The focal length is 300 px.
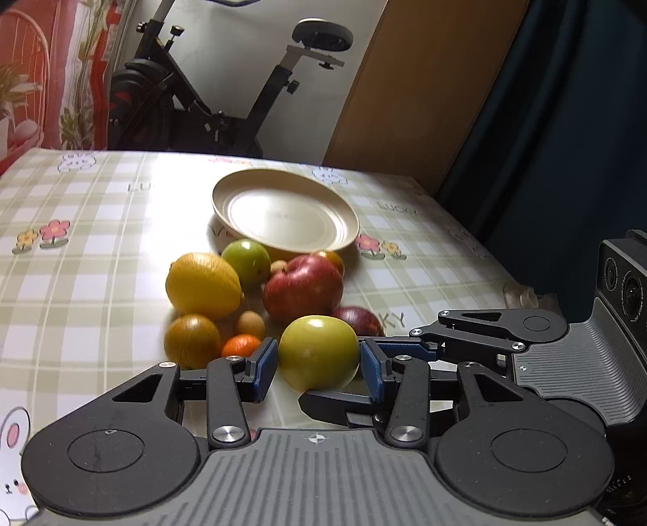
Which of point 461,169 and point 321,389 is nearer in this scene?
point 321,389

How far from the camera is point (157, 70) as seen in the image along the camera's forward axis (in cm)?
83.4

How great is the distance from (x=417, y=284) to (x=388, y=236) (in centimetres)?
10.3

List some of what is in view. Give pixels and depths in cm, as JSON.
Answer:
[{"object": "glossy tablecloth", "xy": [170, 190], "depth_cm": 37.0}]

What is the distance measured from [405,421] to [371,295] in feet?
0.927

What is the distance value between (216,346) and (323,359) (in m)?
0.093

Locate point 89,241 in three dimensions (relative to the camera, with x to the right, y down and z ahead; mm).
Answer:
(-246, -34, 258)

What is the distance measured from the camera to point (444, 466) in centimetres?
4.5

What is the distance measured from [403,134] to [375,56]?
211mm

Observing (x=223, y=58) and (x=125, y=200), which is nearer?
(x=125, y=200)

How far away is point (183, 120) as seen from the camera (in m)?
0.997

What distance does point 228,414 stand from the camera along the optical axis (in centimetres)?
6.6

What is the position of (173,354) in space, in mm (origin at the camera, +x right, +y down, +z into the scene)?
(-97, 55, 184)

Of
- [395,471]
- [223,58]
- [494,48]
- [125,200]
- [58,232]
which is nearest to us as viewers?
[395,471]

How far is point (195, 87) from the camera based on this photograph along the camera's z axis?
112.9cm

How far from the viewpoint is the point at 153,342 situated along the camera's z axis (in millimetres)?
214

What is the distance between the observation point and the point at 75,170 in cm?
33.4

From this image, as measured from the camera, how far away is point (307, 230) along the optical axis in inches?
15.29
